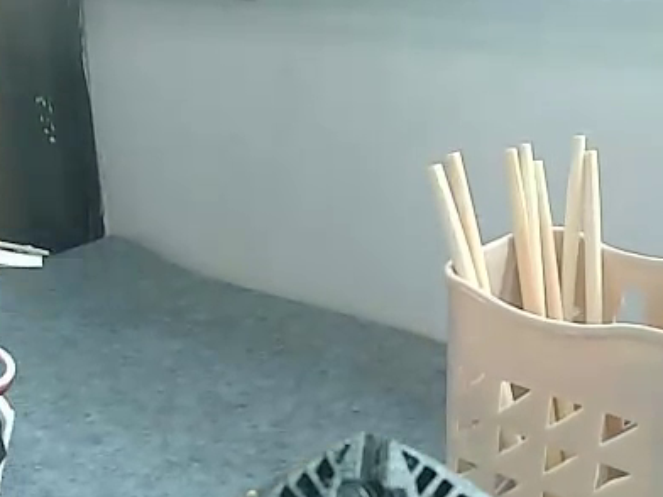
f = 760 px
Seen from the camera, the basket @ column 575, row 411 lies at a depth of 20 cm.
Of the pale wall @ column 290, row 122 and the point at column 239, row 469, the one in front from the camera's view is the point at column 239, row 469.
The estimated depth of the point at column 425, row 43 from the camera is 53 cm.
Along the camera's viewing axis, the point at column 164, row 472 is 40 cm out.
